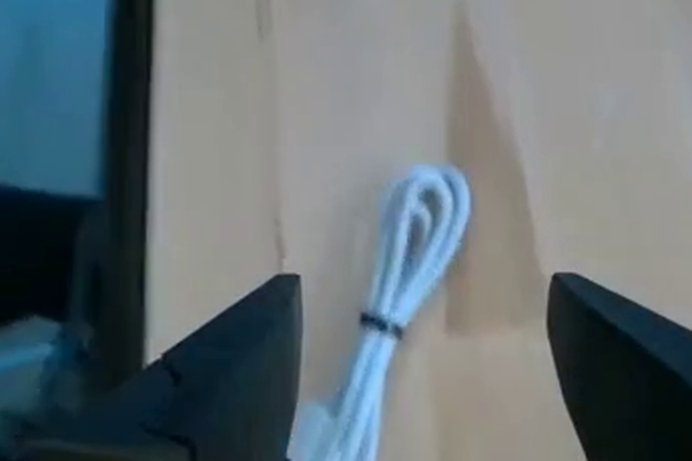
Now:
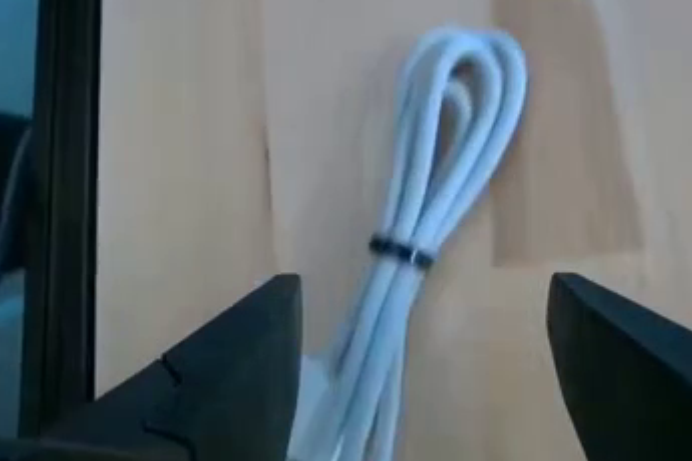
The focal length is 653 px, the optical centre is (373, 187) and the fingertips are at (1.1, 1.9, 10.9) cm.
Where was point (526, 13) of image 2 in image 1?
[470, 153]
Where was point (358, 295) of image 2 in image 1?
[350, 355]
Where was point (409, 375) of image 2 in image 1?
[386, 413]
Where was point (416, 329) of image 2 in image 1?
[391, 381]
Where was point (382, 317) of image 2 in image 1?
[368, 370]
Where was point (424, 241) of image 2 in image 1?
[397, 316]
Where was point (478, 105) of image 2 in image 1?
[436, 219]
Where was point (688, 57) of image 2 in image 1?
[582, 191]
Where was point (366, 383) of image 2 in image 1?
[357, 416]
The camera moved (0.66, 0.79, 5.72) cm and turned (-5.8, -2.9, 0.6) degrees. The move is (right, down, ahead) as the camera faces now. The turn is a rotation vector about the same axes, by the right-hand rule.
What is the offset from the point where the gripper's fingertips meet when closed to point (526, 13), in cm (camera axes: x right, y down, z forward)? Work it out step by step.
Match in image 1: (470, 153)
Lens distortion: small
With the camera's turn undone = (470, 153) rotated by (5.8, 2.9, -0.6) degrees = (505, 84)
Parallax in y = 84 - 13 = 71 px
Pixels from centre = 84 - 187 = -103 px
Depth = (focal length * move down - pixels from centre * move ahead) / parallax = (653 * 0.79 - (-103) * 5.72) / 71 = (515.87 - (-589.16)) / 71 = 1105.03 / 71 = 15.6 cm
Right of the camera = (x - centre x) * depth / focal length = (526 - 373) * 15.6 / 653 = 3.7 cm
Down from the camera = (y - centre y) * depth / focal length = (13 - 187) * 15.6 / 653 = -4.2 cm
Offset = (right, down, depth) - fingertips = (3.7, -4.2, 15.6) - (1.1, 1.9, 10.9) = (2.6, -6.1, 4.7) cm
Between the fingers? no
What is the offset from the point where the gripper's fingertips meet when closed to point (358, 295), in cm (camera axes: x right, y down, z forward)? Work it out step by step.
Match in image 1: (350, 355)
Lens distortion: small
With the camera's turn undone = (350, 355) rotated by (5.8, 2.9, -0.6) degrees = (385, 286)
Parallax in x = 385 - 358 = 27 px
Pixels from centre = 385 - 373 = 12 px
Depth = (focal length * move right - pixels from centre * move ahead) / parallax = (653 * 0.66 - 12 * 5.72) / 27 = (430.98 - 68.64) / 27 = 362.34 / 27 = 13.4 cm
Right of the camera = (x - centre x) * depth / focal length = (358 - 373) * 13.4 / 653 = -0.3 cm
Down from the camera = (y - centre y) * depth / focal length = (295 - 187) * 13.4 / 653 = 2.2 cm
Offset = (right, down, depth) - fingertips = (-0.3, 2.2, 13.4) - (1.1, 1.9, 10.9) = (-1.4, 0.3, 2.5) cm
Between the fingers? no
